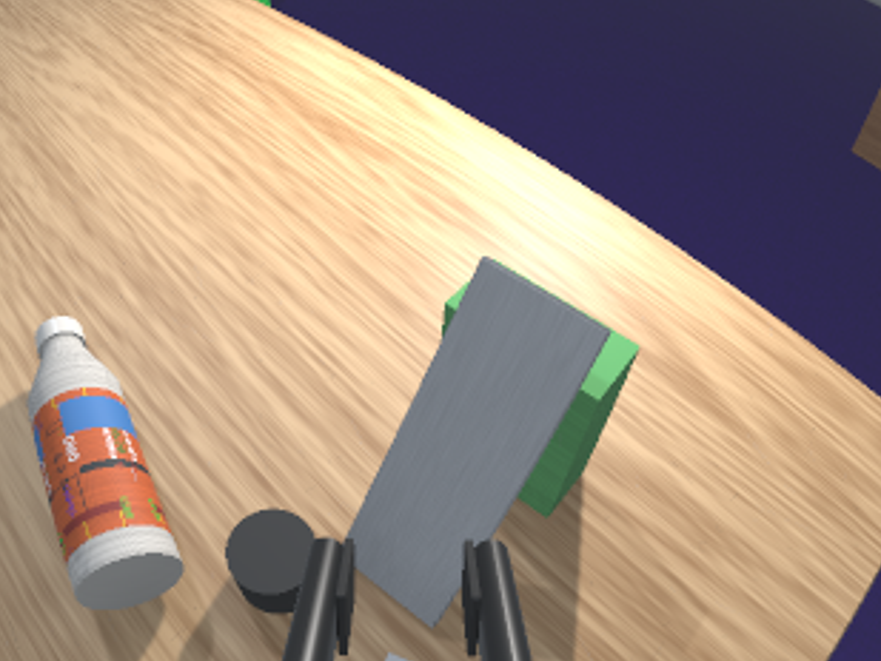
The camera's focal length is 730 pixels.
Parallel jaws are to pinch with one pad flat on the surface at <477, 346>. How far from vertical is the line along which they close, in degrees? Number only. 54
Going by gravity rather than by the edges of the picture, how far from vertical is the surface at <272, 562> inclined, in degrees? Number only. 90
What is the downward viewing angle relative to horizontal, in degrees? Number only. 50
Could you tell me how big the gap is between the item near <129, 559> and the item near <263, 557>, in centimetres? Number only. 2.2
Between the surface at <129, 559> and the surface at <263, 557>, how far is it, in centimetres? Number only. 6.1
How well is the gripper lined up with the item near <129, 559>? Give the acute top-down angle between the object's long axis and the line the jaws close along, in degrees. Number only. 61
